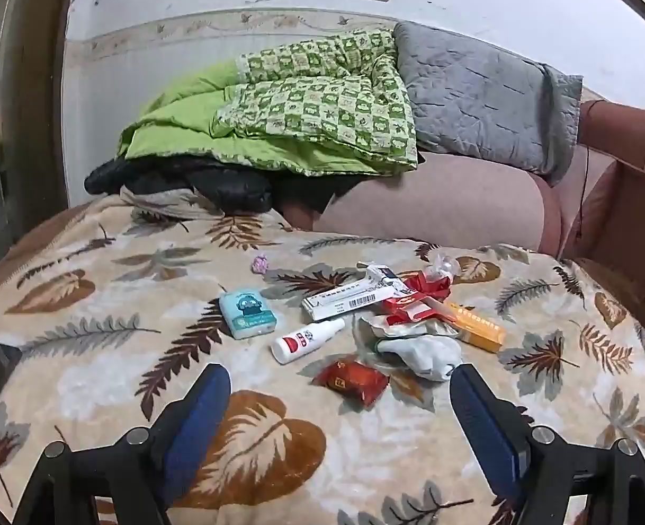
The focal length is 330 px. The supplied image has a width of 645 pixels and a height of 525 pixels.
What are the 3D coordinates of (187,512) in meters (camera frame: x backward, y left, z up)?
(-0.174, 0.105, -0.184)

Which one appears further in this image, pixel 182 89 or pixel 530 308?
pixel 182 89

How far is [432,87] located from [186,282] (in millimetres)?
725

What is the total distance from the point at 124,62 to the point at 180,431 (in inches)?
47.86

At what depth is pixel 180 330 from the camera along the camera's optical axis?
14.32 inches

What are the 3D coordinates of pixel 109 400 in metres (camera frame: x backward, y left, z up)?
(-0.251, 0.215, -0.132)

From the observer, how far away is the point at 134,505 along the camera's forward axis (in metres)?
0.044

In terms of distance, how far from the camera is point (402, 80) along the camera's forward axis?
0.727m

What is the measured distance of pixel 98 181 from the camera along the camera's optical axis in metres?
0.628

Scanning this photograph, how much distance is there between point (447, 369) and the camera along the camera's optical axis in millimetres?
318

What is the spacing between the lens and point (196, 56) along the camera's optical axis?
0.817m

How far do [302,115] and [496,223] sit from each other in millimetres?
535

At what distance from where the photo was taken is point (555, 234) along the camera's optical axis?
753 millimetres

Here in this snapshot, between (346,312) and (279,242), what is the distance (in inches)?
10.11

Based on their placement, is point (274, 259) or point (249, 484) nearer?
point (249, 484)

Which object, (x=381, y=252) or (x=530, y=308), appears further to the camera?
(x=381, y=252)

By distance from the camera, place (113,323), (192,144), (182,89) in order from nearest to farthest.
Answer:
(113,323) → (192,144) → (182,89)

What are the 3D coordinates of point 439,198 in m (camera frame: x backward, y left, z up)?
(-0.725, -0.274, 0.153)

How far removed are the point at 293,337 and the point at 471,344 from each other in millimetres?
247

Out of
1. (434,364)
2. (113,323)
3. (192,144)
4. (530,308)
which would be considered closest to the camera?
(434,364)

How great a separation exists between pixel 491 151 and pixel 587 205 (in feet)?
1.106

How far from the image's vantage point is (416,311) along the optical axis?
0.378 metres

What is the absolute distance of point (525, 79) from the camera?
710mm
